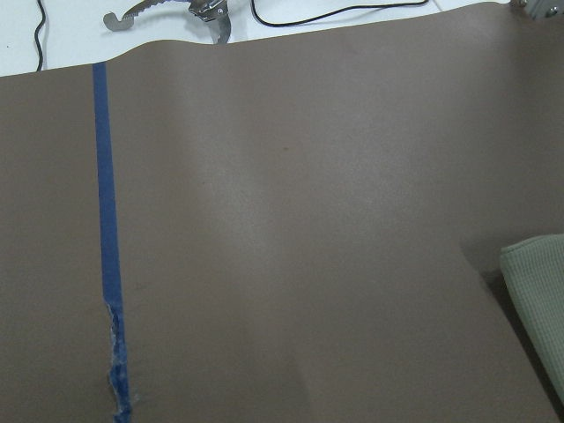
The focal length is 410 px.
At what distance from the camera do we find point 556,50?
34.5cm

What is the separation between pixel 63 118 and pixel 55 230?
9.2 cm

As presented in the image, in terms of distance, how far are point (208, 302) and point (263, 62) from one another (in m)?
0.20

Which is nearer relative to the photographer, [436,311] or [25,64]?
[436,311]

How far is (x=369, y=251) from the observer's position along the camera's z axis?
0.25 meters

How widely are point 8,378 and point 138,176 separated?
0.13m

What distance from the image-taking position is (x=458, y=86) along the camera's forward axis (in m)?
0.32

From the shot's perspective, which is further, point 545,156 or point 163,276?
point 545,156

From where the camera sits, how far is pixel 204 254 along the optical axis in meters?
0.24

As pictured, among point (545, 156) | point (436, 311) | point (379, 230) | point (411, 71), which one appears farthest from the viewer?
point (411, 71)

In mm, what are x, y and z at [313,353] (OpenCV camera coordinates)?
(16, 75, 219)

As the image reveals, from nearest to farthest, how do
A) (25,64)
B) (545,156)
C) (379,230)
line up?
(379,230) < (545,156) < (25,64)

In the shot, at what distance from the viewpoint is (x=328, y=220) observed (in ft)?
0.85

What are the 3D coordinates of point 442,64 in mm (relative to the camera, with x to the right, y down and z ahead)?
(130, -121, 333)

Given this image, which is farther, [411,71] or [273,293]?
[411,71]

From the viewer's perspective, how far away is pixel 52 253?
24.4cm

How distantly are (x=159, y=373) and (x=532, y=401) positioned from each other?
0.19m

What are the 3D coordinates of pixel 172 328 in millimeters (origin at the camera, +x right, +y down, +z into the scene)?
(-60, 62, 223)

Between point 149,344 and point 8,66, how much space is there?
424 mm

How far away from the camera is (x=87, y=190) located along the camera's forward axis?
265mm

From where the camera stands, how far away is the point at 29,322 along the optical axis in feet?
0.73

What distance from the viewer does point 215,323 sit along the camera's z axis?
0.739ft

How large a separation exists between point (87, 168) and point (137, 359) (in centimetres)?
13.4
